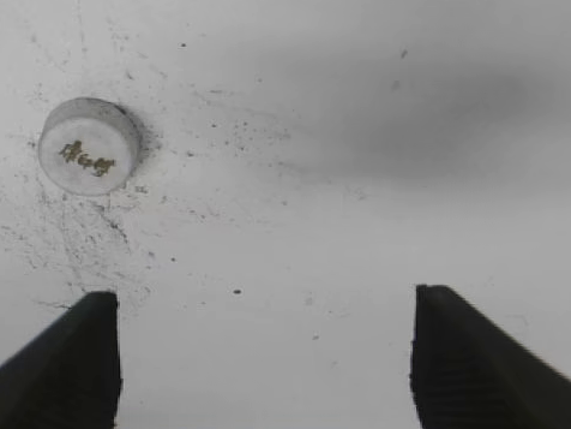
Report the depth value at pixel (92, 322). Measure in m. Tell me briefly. Somewhere near 0.102 m.
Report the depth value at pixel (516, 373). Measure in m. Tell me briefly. Somewhere near 0.086 m.
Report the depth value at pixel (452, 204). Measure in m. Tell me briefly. Somewhere near 0.214 m.
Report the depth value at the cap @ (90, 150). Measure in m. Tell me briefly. Somewhere near 0.176 m.
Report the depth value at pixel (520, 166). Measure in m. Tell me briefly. Somewhere near 0.207 m.
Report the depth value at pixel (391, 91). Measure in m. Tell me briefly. Somewhere near 0.188 m.
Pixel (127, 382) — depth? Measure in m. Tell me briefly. That's 0.249 m.
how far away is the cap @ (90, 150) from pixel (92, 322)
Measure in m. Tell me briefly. About 0.087 m, straight-line.
